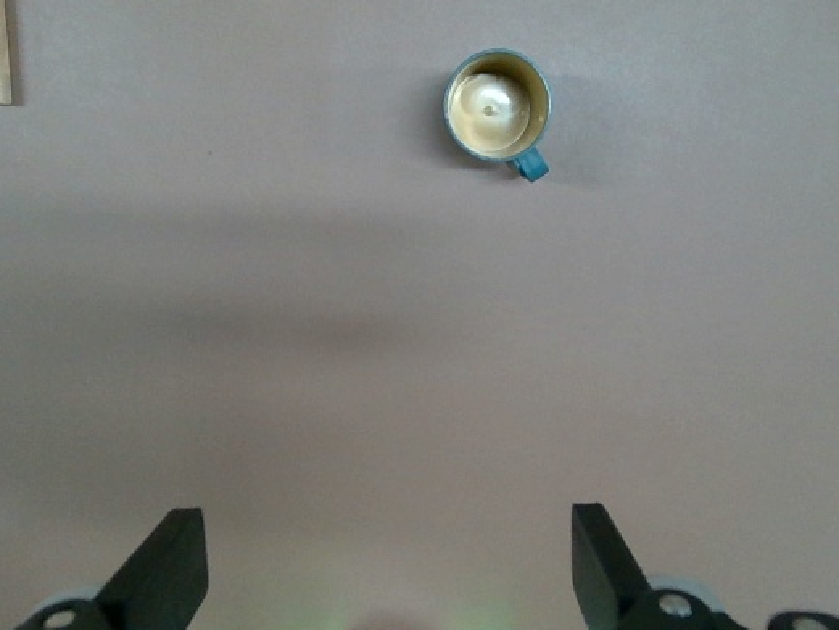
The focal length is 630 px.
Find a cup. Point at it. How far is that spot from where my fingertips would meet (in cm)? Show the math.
Where the fingertips would meet: at (391, 514), depth ≈ 16.4 cm
Cup: at (498, 92), depth ≈ 55.5 cm
Ahead = object depth - fingertip depth = 55.5 - 16.4 = 39.1 cm
Right of the fingertips ≈ 7.0 cm
Down from the fingertips ≈ -23.4 cm
Straight-line distance = √(ahead² + right² + down²) = √(39.1² + 7.0² + (-23.4)²) = 46.1 cm
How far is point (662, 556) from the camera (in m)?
0.662
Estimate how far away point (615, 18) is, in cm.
53.9
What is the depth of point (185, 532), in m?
0.138
